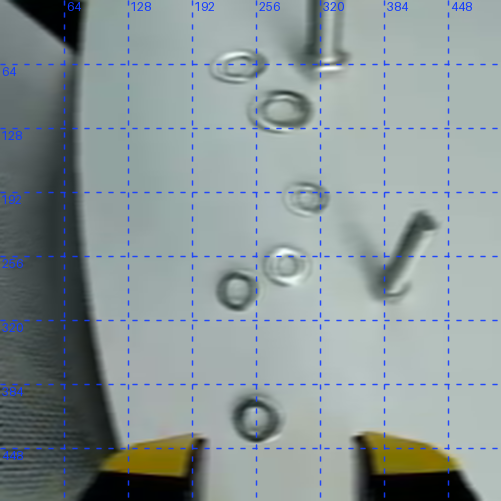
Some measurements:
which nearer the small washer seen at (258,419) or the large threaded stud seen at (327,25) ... small washer
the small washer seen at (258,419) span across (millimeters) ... 20
